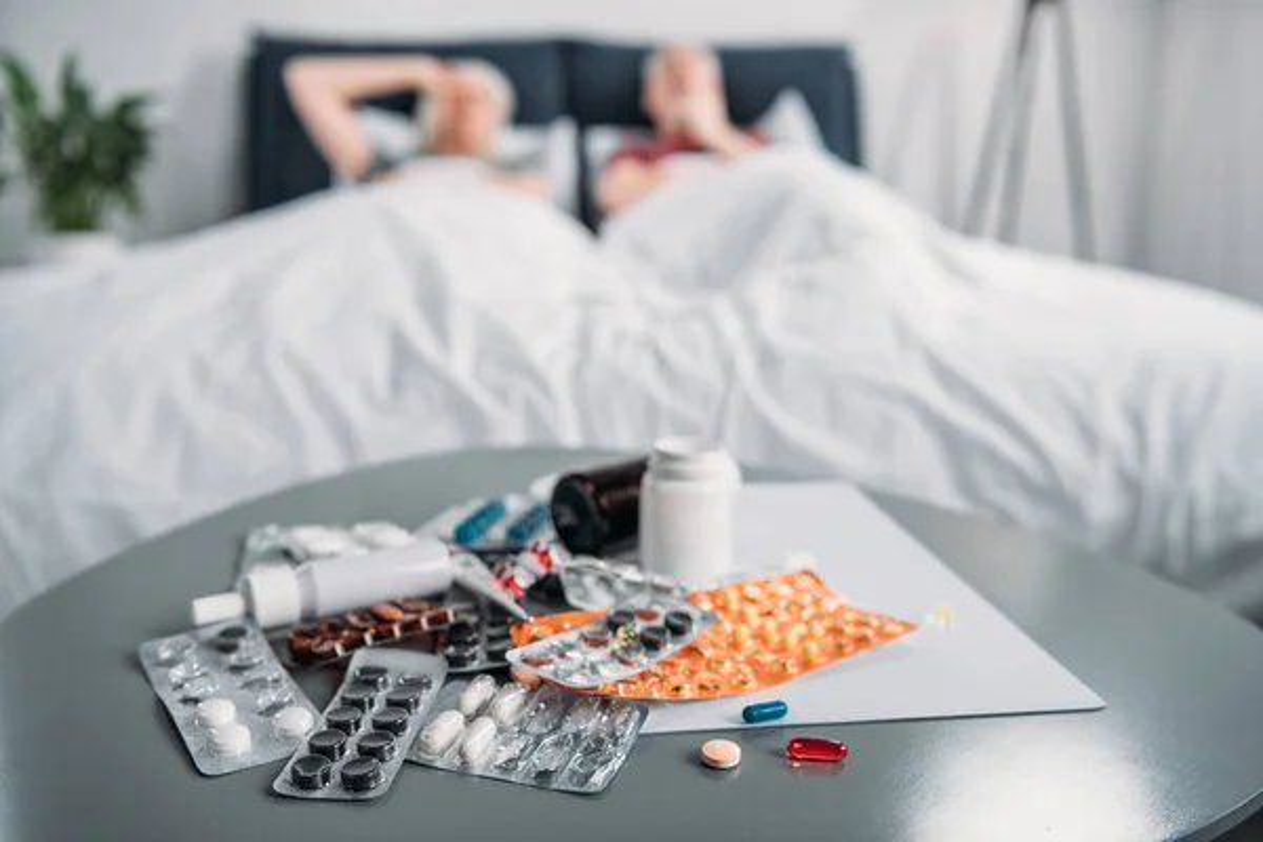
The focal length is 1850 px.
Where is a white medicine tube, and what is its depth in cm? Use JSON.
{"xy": [331, 586], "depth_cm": 86.5}
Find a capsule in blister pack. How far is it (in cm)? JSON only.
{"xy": [529, 735], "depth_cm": 76.1}
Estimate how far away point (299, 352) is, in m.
1.293
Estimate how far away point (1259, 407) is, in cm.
123.4
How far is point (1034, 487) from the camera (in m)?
1.230
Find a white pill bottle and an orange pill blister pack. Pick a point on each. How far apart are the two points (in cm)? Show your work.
White pill bottle: pixel (689, 510), depth ≈ 91.0 cm
Orange pill blister pack: pixel (748, 638), depth ≈ 84.1 cm
Gap across the image ≈ 6.0 cm
Depth gap = 91.0 − 84.1 = 6.9 cm
Straight-line distance = √(gap across the image² + depth gap²) = √(6.0² + 6.9²) = 9.1 cm
